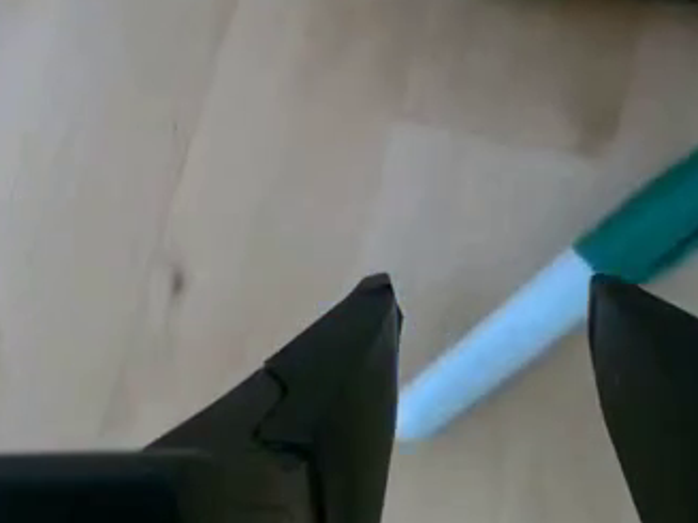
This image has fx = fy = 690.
Q: I'd like to know the vertical offset, gripper frame, from my fingers' line to the white green-capped marker.
A: up 0.6 cm
Q: would 4 cm of forward travel leave the gripper short of the white green-capped marker
Return a boolean.
A: false
Q: How far is the white green-capped marker laterally from where the fingertips are?
A: right 4.0 cm
